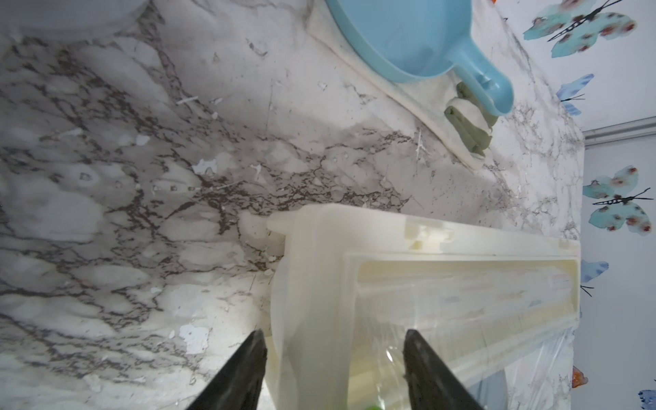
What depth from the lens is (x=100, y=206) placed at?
0.357 feet

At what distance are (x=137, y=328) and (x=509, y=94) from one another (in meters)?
0.335

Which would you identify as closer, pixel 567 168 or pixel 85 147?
pixel 85 147

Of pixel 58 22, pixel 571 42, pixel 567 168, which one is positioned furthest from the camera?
pixel 567 168

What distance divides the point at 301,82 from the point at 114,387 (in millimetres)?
193

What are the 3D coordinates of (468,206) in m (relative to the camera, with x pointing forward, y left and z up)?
(0.282, -0.169, 0.003)

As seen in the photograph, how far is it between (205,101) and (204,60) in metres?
0.022

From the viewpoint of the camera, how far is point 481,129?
27.2 centimetres

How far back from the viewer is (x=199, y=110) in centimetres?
13.1

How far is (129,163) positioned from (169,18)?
0.251 ft

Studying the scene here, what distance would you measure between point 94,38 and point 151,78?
0.079 feet

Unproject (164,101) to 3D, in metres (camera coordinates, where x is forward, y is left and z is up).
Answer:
(0.122, 0.088, 0.053)

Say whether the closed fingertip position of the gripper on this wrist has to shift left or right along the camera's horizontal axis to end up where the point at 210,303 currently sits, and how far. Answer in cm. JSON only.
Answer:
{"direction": "left", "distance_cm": 7.0}

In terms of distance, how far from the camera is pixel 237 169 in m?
0.142

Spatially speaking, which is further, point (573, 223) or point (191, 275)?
point (573, 223)

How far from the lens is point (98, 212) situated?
0.357 feet

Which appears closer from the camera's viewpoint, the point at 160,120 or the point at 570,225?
the point at 160,120

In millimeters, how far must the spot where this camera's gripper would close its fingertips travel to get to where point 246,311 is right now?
72

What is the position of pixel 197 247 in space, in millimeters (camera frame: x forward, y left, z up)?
(130, 75, -20)

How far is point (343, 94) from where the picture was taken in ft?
0.599

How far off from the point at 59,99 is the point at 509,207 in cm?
46.2

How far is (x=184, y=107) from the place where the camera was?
0.127 meters

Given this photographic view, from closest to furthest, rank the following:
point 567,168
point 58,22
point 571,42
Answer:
point 58,22 → point 571,42 → point 567,168

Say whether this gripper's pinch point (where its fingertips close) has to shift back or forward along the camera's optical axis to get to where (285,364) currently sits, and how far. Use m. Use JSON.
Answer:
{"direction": "back", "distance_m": 0.017}

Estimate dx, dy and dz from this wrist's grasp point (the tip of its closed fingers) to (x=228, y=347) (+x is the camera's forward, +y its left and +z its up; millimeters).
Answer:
(43, 62, -28)

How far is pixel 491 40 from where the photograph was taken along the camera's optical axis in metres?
0.313

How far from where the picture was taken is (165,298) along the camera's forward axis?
12.2cm
